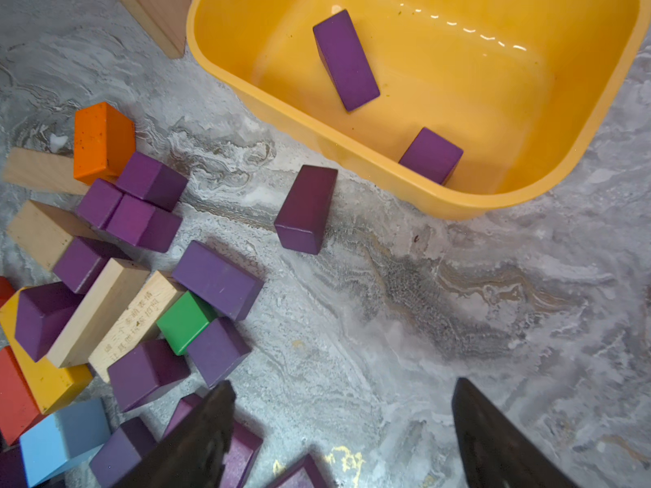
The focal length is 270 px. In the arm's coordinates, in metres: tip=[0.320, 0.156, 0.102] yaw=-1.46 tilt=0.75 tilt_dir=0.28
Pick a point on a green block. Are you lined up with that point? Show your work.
Green block: pixel (188, 317)
Going straight down, the gripper lands at: (360, 360)
Error right in the image ≈ -0.119 m
Error up in the image ≈ 0.023 m
Image right, in the arm's axes = (cos(yaw), sin(yaw)) = (cos(-1.46), sin(-1.46)) = (0.111, -0.994)
Image up, in the arm's axes = (-sin(yaw), cos(yaw)) = (0.994, 0.111)
Move = error right × image right + error up × image up = -0.119 × (0.111, -0.994) + 0.023 × (0.994, 0.111) = (0.010, 0.121) m
Goal = tip + move = (0.320, 0.156) + (0.010, 0.121) = (0.330, 0.277) m
Distance to move = √(0.010² + 0.121²) = 0.121 m
Lined up (within 0.02 m)? 0.121 ≥ 0.02, so no
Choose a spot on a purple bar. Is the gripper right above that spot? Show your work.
Purple bar: pixel (302, 219)
Going straight down, the gripper lands at: (360, 360)
Error right in the image ≈ -0.037 m
Error up in the image ≈ 0.085 m
Image right, in the arm's axes = (cos(yaw), sin(yaw)) = (cos(-1.46), sin(-1.46)) = (0.111, -0.994)
Image up, in the arm's axes = (-sin(yaw), cos(yaw)) = (0.994, 0.111)
Move = error right × image right + error up × image up = -0.037 × (0.111, -0.994) + 0.085 × (0.994, 0.111) = (0.080, 0.046) m
Goal = tip + move = (0.320, 0.156) + (0.080, 0.046) = (0.400, 0.202) m
Distance to move = √(0.080² + 0.046²) = 0.092 m
Lined up (within 0.02 m)? 0.092 ≥ 0.02, so no
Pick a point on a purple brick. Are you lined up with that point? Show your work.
Purple brick: pixel (212, 277)
Going straight down, the gripper lands at: (360, 360)
Error right in the image ≈ -0.103 m
Error up in the image ≈ 0.050 m
Image right, in the arm's axes = (cos(yaw), sin(yaw)) = (cos(-1.46), sin(-1.46)) = (0.111, -0.994)
Image up, in the arm's axes = (-sin(yaw), cos(yaw)) = (0.994, 0.111)
Move = error right × image right + error up × image up = -0.103 × (0.111, -0.994) + 0.050 × (0.994, 0.111) = (0.038, 0.108) m
Goal = tip + move = (0.320, 0.156) + (0.038, 0.108) = (0.358, 0.264) m
Distance to move = √(0.038² + 0.108²) = 0.114 m
Lined up (within 0.02 m)? 0.114 ≥ 0.02, so no
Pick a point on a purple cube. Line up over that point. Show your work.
Purple cube: pixel (339, 48)
Going straight down, the gripper lands at: (360, 360)
Error right in the image ≈ -0.011 m
Error up in the image ≈ 0.210 m
Image right, in the arm's axes = (cos(yaw), sin(yaw)) = (cos(-1.46), sin(-1.46)) = (0.111, -0.994)
Image up, in the arm's axes = (-sin(yaw), cos(yaw)) = (0.994, 0.111)
Move = error right × image right + error up × image up = -0.011 × (0.111, -0.994) + 0.210 × (0.994, 0.111) = (0.208, 0.034) m
Goal = tip + move = (0.320, 0.156) + (0.208, 0.034) = (0.528, 0.190) m
Distance to move = √(0.208² + 0.034²) = 0.211 m
Lined up before the move (within 0.02 m)? 0.211 ≥ 0.02, so no
